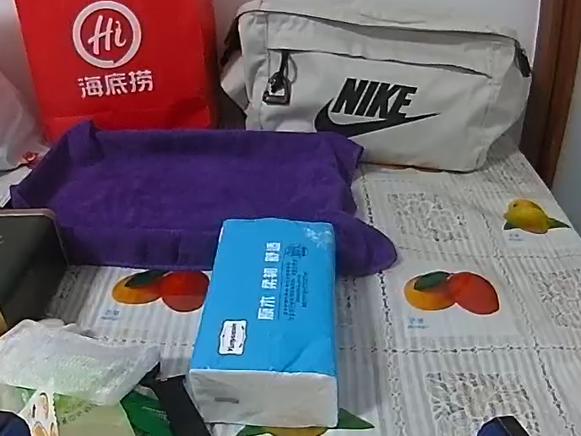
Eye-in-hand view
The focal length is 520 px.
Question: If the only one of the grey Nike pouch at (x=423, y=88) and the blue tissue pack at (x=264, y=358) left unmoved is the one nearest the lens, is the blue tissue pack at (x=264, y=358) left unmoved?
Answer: Yes

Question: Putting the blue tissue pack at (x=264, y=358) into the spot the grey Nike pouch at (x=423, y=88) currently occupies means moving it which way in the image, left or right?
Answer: Right

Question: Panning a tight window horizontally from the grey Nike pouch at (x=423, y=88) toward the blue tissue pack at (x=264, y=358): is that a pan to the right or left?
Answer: Left

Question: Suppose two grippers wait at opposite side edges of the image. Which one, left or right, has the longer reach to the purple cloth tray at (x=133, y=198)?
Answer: Right

